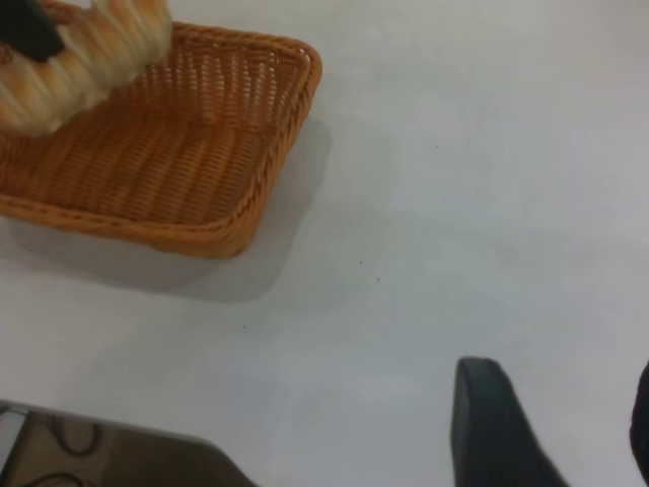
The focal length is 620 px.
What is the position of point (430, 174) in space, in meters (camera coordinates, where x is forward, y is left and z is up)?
(0.534, -0.096, 0.064)

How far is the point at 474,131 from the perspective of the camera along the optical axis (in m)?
0.56

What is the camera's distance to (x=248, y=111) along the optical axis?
1.793 feet

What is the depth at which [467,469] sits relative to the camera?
0.290 ft

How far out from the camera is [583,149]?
0.54 m

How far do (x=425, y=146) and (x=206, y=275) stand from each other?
0.22 m

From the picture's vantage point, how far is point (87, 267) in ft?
1.65

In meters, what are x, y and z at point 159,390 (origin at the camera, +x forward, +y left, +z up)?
(0.446, 0.115, -0.102)

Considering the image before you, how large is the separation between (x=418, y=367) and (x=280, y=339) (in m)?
0.10

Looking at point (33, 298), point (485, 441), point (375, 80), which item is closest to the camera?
point (485, 441)

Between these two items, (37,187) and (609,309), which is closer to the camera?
(609,309)

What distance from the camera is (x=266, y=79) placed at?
524 mm

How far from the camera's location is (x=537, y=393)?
430 millimetres

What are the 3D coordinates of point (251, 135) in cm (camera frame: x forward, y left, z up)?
(55.1, 6.0, 10.1)

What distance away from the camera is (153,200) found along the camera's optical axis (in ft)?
1.70

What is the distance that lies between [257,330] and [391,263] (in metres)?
0.12

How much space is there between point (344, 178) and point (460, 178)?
10.0 centimetres

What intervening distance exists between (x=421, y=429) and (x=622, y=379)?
0.14 meters

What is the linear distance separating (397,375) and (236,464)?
4.96 inches

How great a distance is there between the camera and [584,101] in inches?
22.30

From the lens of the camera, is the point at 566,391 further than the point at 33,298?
No

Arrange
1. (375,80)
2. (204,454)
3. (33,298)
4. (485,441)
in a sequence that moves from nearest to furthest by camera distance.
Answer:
(485,441) < (204,454) < (33,298) < (375,80)

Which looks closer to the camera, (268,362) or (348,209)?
(268,362)
